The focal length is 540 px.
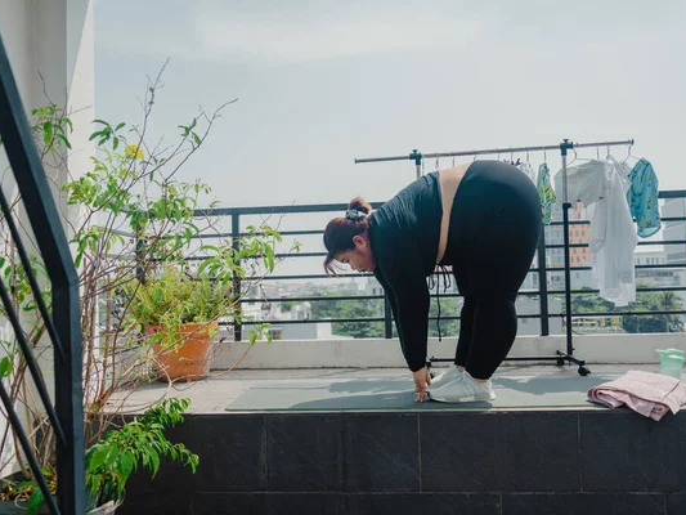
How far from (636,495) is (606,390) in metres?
0.40

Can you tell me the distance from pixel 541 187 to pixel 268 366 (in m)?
2.16

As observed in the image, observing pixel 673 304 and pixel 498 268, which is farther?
pixel 673 304

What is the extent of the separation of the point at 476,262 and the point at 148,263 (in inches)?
50.0

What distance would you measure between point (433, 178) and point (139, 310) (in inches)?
70.3

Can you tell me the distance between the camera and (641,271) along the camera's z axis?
374cm

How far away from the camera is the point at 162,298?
3099mm

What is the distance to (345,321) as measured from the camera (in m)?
3.88

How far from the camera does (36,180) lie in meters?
0.98

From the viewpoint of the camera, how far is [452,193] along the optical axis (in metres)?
2.28

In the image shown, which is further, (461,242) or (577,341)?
(577,341)

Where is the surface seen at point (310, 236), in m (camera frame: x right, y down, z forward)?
(-0.23, -0.15, 3.90)

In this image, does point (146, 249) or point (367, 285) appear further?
point (367, 285)

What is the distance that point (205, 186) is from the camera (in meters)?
2.39

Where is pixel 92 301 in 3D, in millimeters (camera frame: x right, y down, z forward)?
(-912, 161, 1981)

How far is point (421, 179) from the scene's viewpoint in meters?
2.39

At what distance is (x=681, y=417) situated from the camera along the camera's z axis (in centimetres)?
209

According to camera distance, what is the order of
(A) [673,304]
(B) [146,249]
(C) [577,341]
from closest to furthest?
(B) [146,249] < (C) [577,341] < (A) [673,304]

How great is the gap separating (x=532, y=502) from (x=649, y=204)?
214 centimetres

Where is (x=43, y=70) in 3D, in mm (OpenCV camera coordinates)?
(-1377, -860, 2505)

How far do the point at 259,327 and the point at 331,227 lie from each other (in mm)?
533

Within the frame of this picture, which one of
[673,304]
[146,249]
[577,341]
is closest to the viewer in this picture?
[146,249]

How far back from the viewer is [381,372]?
11.1 feet
